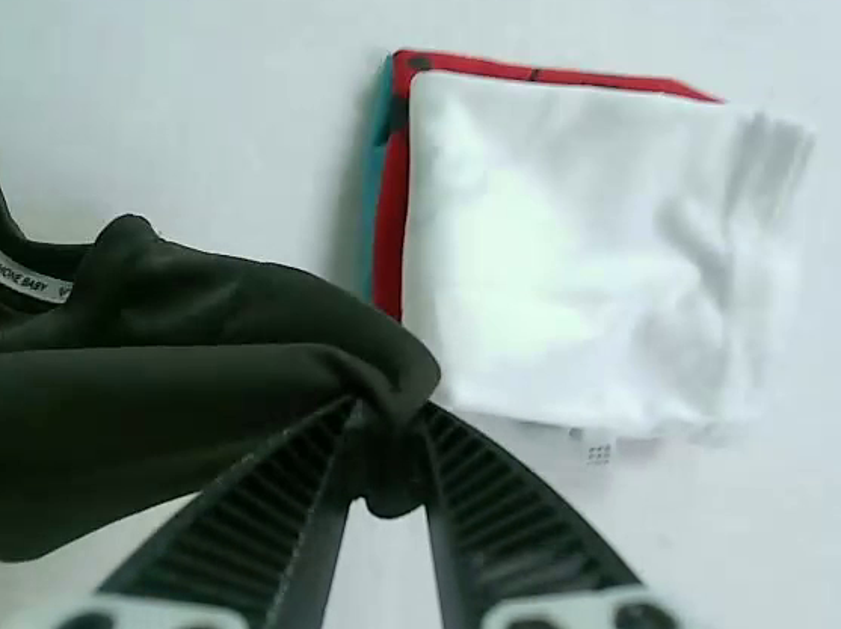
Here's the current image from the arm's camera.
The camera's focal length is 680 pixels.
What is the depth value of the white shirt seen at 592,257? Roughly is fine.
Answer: Approximately 26 cm.
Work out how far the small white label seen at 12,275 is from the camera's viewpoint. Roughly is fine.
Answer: Around 23 cm.
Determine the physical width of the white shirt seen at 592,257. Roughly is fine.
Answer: I'd put it at 15 cm.
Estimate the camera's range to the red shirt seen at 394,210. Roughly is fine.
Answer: Depth: 27 cm.
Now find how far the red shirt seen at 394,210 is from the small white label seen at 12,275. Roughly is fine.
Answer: My estimate is 14 cm.
